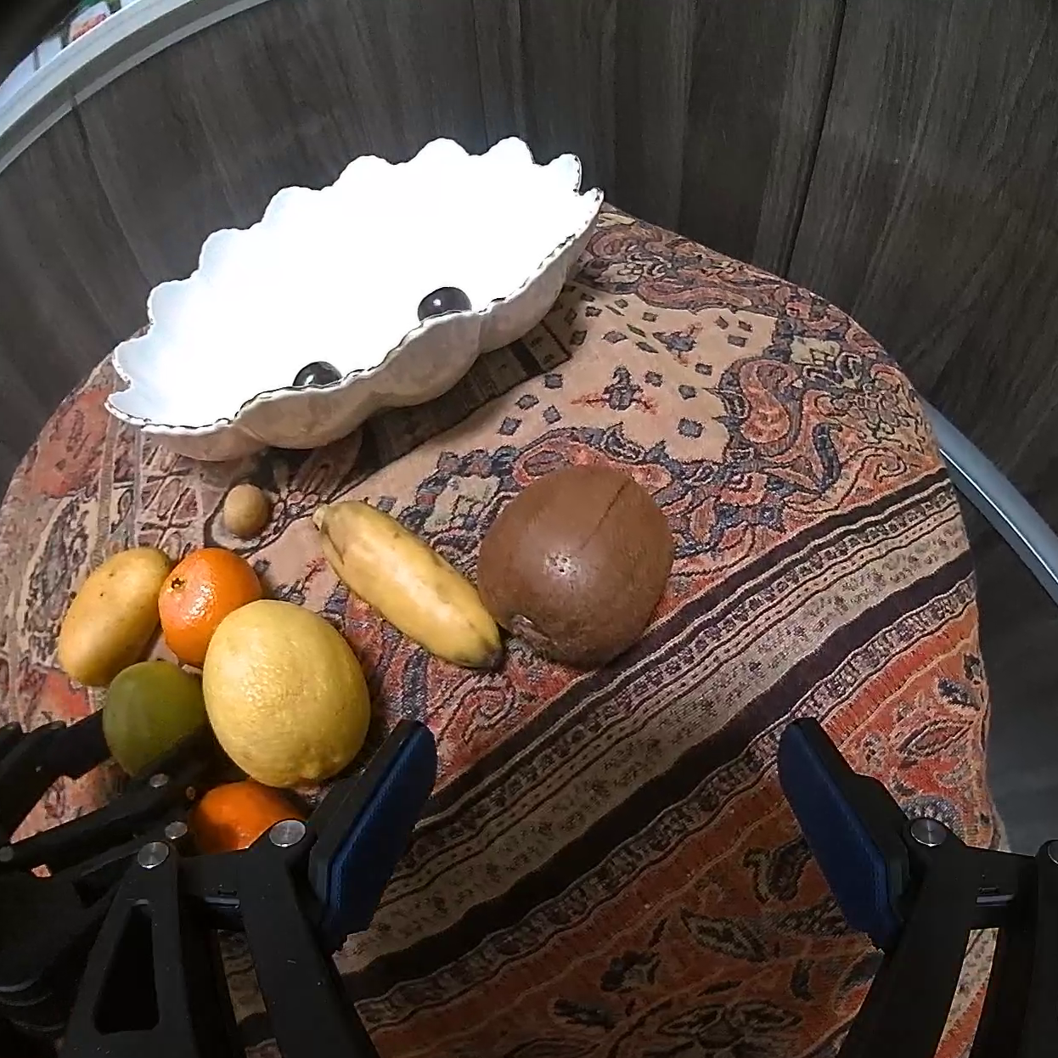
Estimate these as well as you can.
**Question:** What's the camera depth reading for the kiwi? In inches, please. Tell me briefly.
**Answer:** Estimated at 6in.

